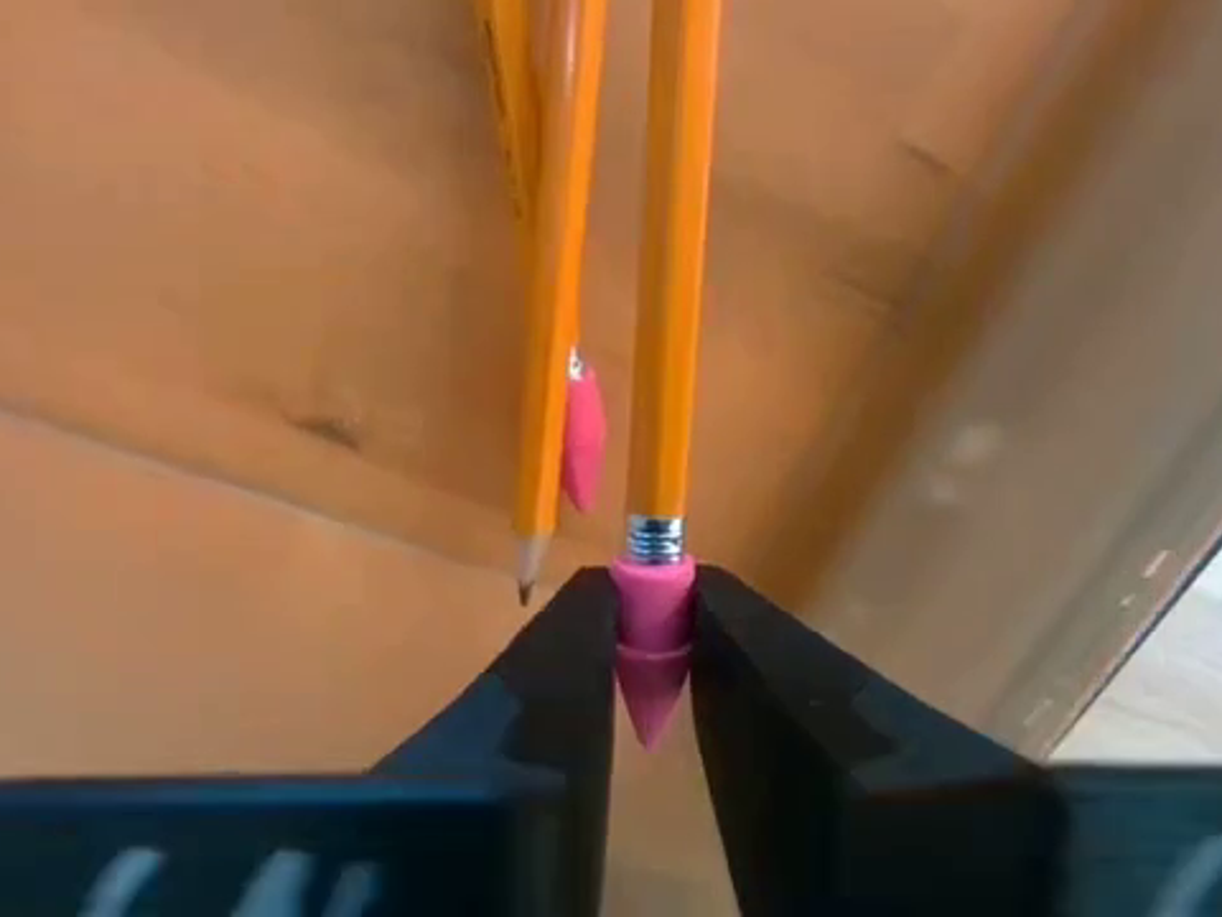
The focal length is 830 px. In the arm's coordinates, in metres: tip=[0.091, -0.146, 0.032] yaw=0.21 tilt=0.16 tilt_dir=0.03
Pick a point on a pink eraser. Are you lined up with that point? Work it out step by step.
Pink eraser: at (584, 406)
Spot straight below the gripper: (662, 601)
Gap right in the picture ~ -0.003 m
Gap up in the picture ~ 0.013 m
Picture right, in the arm's axes = (cos(yaw), sin(yaw)) = (cos(0.21), sin(0.21)) = (0.978, 0.208)
Picture up, in the arm's axes = (-sin(yaw), cos(yaw)) = (-0.208, 0.978)
Move = gap right * picture right + gap up * picture up = -0.003 * (0.978, 0.208) + 0.013 * (-0.208, 0.978) = (-0.006, 0.012) m
Target = tip + move = (0.091, -0.146) + (-0.006, 0.012) = (0.085, -0.134) m
Length of the move = sqrt((-0.006)**2 + 0.012**2) = 0.013 m
Lined up (within 0.02 m)? 0.013 < 0.02, so yes
